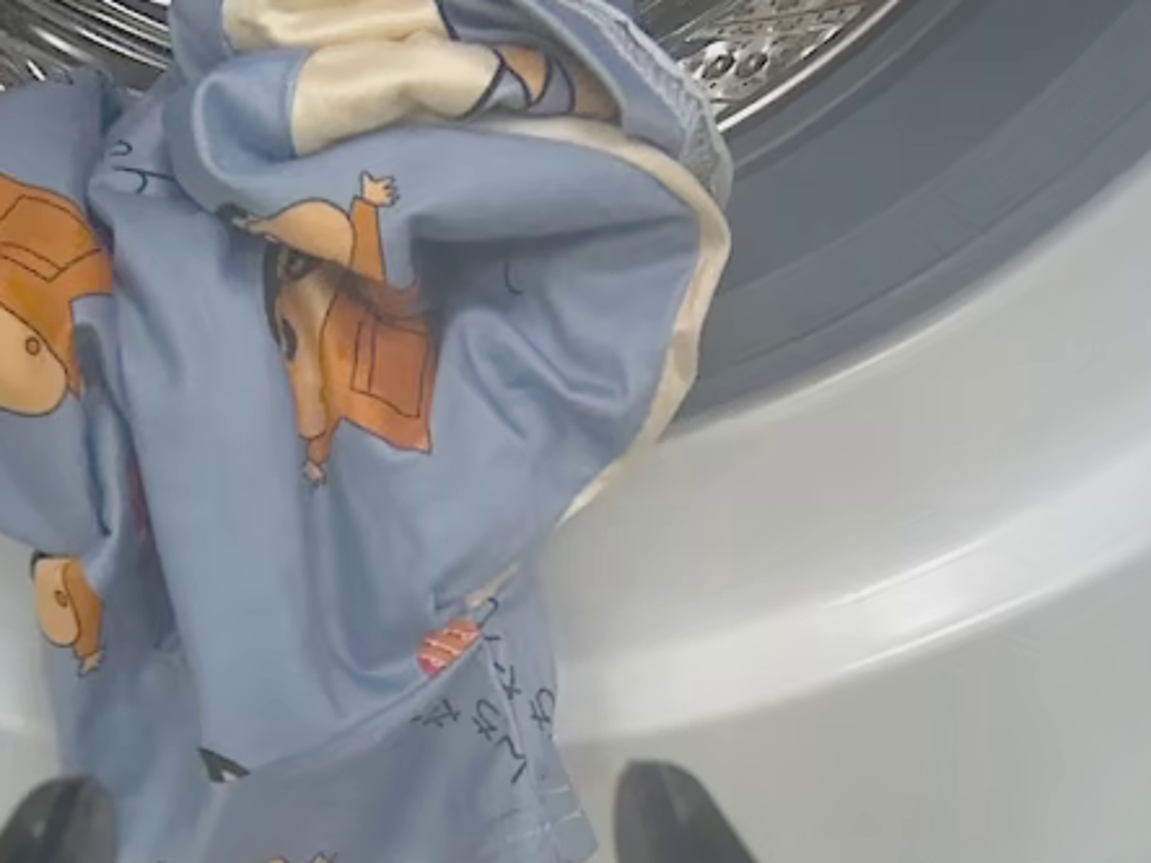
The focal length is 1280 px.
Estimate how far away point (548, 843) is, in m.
0.26
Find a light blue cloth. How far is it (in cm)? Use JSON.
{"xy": [304, 288], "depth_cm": 22.3}
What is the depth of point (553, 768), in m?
0.26
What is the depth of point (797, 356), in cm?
24.9
